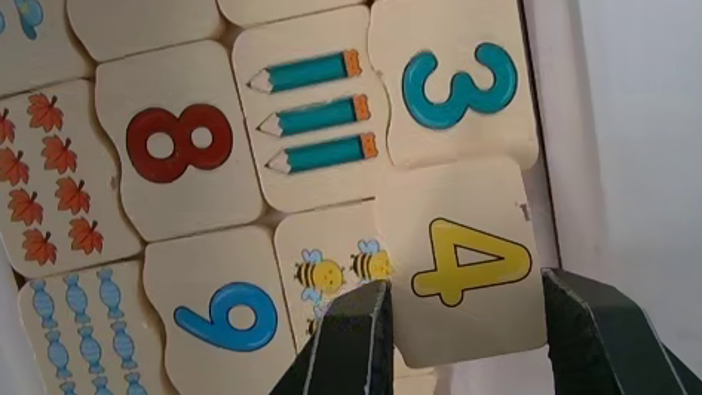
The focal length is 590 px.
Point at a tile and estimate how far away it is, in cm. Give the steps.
Pixel: (166, 103)
Edge pixels: (155, 52), (197, 230)
Span in pixels = sqrt((197 - 155)^2 + (230 - 52)^2) = 183 px
Physical span ≈ 3.6 cm
Depth = focal length * physical span / span in pixels = 590 * 3.6 / 183 = 11.6 cm
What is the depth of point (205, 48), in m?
0.113
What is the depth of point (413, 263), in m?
0.102
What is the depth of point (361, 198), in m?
0.117
